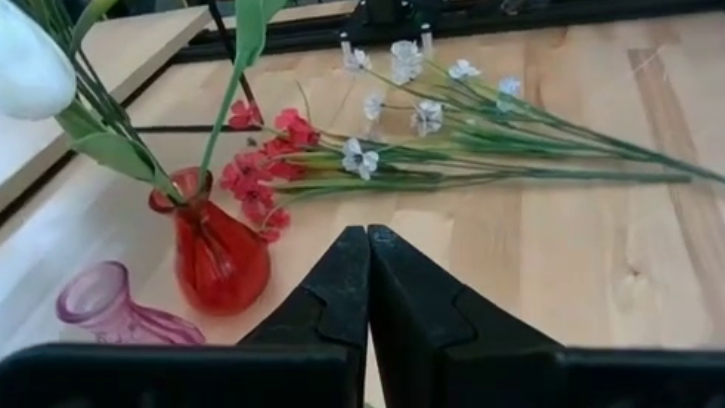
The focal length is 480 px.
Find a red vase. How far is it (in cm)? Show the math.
Location: (222, 256)
Edge pixels: (177, 272), (234, 217)
Size in the image = sqrt((234 - 177)^2 + (272 - 217)^2) = 79 px
Real size ≈ 5.4 cm
Depth = focal length * real size / size in the image = 480 * 5.4 / 79 = 32.8 cm
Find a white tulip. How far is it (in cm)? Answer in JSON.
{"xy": [11, 56], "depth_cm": 16.8}
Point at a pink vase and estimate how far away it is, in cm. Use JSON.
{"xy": [115, 308], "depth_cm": 23.4}
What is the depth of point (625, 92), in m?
0.43
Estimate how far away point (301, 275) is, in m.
0.36
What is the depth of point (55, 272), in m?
0.45
